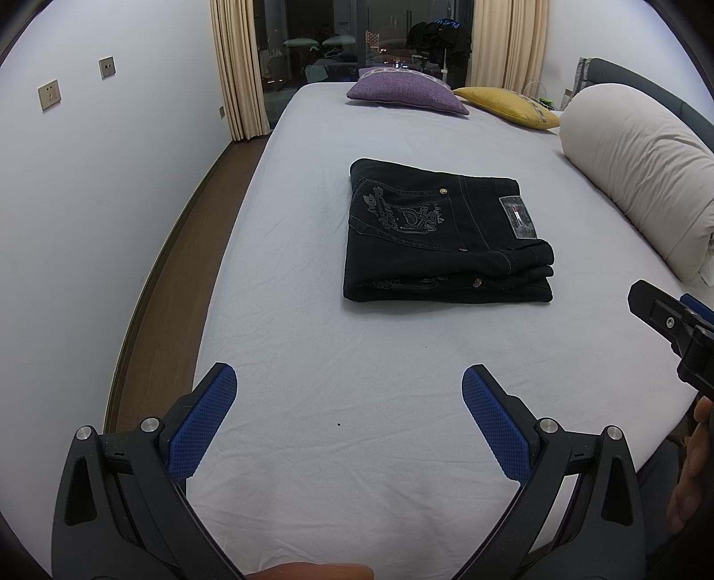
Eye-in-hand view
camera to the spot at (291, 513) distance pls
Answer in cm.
17 cm

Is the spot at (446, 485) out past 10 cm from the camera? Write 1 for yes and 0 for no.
1

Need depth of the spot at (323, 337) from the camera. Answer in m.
0.27 m

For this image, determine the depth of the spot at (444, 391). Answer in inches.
9 in

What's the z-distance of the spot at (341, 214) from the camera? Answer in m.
0.40 m

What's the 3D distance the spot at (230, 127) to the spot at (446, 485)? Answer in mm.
2481 mm

